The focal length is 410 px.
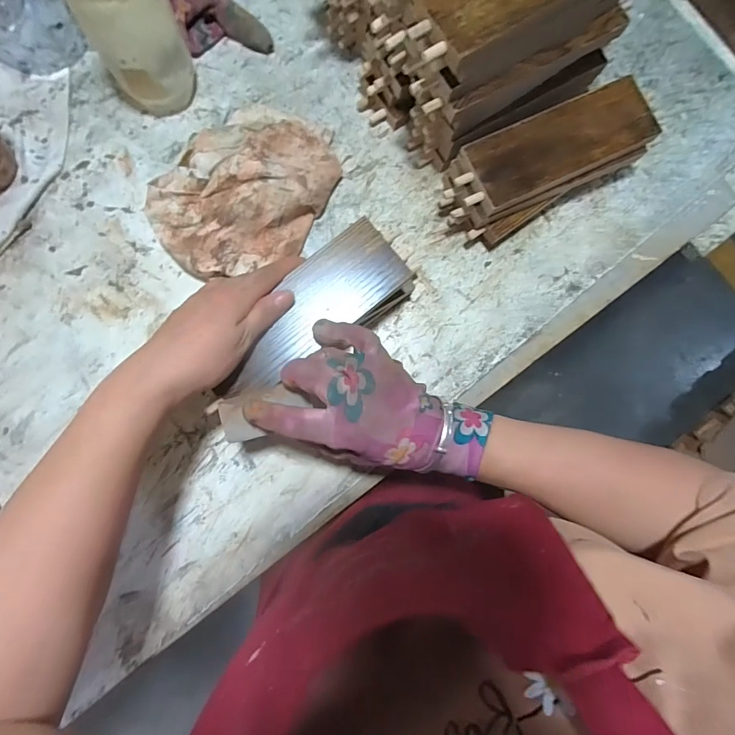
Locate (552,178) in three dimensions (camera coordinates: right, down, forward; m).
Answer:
(0.175, -0.179, 0.389)

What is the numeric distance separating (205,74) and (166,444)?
0.380 m

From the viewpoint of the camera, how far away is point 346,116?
43.4 cm

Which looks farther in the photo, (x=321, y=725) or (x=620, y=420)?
(x=620, y=420)

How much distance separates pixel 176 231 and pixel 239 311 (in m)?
0.138

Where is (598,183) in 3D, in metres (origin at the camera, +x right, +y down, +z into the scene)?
(0.253, -0.201, 0.448)

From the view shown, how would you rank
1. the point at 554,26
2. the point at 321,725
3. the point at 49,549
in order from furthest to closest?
the point at 554,26
the point at 49,549
the point at 321,725

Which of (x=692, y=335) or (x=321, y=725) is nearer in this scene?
(x=321, y=725)

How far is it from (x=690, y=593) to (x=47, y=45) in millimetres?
659

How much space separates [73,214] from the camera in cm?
40.3

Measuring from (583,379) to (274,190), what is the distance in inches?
55.13

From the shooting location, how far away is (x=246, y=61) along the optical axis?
16.95 inches

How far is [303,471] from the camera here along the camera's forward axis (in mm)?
393

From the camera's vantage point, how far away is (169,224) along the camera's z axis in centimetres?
37.3

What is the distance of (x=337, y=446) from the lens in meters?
0.281

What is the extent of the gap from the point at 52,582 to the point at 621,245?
0.551 m

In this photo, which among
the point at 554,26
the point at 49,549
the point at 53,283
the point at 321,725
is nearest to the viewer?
the point at 321,725

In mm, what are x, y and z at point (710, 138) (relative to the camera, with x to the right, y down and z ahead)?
(389, -259, 465)

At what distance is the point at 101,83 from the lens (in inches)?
16.35

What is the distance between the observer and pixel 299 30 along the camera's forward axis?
43.9cm

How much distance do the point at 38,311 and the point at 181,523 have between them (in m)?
0.248

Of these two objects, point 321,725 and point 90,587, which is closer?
point 321,725

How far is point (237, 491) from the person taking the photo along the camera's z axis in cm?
39.1
